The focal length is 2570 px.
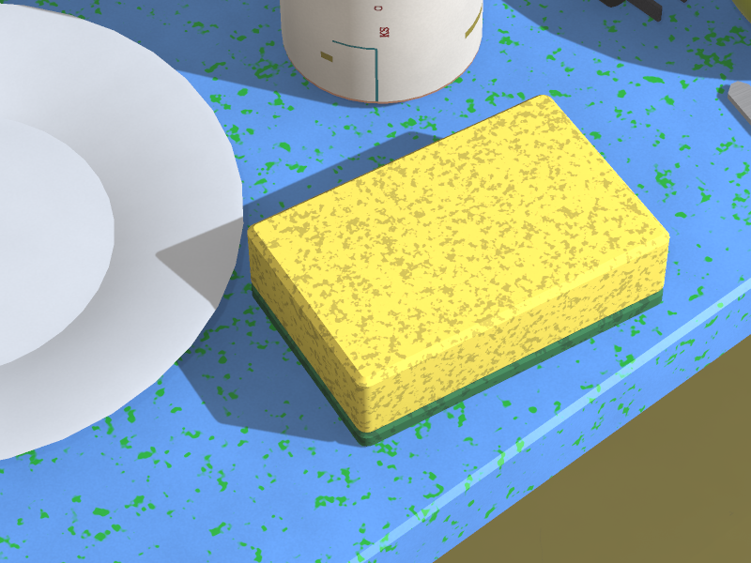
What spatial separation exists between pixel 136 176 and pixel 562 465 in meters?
0.160

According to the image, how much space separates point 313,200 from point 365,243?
23 mm

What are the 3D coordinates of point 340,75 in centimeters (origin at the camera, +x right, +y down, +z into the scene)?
(-1.1, -6.6, 82.2)

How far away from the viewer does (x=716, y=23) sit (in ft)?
2.802

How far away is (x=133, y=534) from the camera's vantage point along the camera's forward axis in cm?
73.1

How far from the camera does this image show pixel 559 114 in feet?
2.579

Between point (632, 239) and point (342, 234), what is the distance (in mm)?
85

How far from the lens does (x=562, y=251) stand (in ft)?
2.468

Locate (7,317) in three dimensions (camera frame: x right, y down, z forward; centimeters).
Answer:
(-11.1, 1.1, 77.5)

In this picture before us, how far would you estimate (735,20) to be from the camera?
855mm

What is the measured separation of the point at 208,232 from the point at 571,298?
115mm

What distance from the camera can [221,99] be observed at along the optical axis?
83.5cm

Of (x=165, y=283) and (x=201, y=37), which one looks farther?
(x=201, y=37)

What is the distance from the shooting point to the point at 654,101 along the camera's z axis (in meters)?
0.832

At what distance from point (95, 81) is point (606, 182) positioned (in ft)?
0.565

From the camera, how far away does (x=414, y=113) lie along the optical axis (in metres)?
0.831

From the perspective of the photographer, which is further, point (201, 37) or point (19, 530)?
point (201, 37)

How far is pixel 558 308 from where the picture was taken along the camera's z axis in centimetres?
74.9

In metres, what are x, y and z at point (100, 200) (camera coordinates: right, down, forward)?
(-0.086, -0.025, 0.804)
